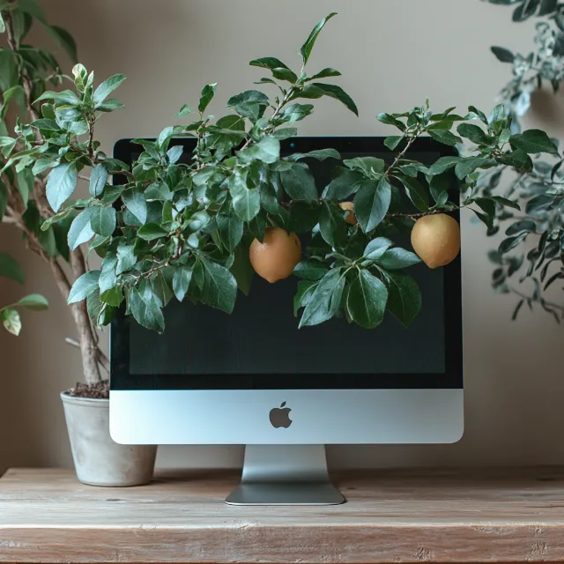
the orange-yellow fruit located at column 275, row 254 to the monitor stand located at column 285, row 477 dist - 0.4 m.
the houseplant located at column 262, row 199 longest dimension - 0.7 m.
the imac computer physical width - 0.5 m.
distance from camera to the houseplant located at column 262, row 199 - 1.5 m.
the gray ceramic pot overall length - 0.2 m.
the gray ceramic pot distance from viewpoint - 1.7 m.
